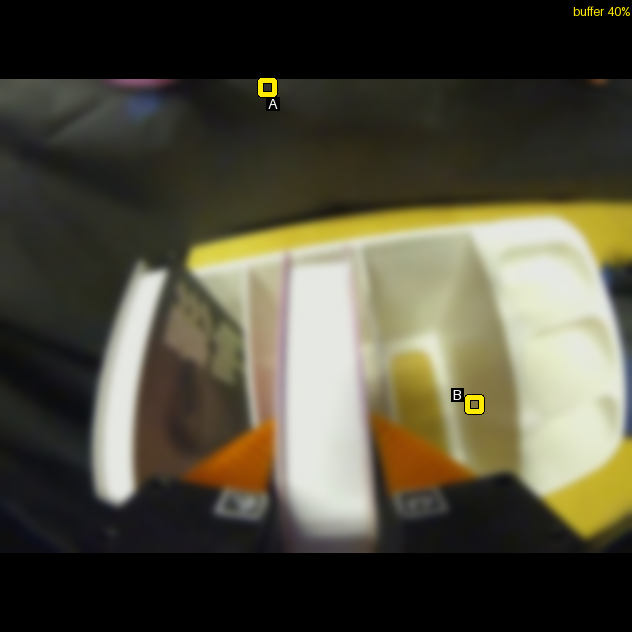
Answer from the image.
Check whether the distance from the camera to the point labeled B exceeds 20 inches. no
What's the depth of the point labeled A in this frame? Maybe 7.8 inches.
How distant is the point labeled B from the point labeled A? Estimated: 15.5 inches.
